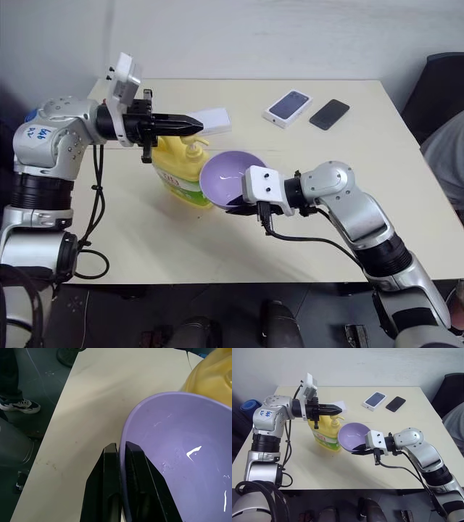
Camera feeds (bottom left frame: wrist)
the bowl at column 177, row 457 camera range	143 millimetres
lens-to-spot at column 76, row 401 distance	285 millimetres
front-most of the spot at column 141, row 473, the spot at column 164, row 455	the spot at column 141, row 473
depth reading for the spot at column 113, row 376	352 millimetres
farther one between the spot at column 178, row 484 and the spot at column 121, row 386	the spot at column 121, row 386
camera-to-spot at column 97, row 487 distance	63 millimetres
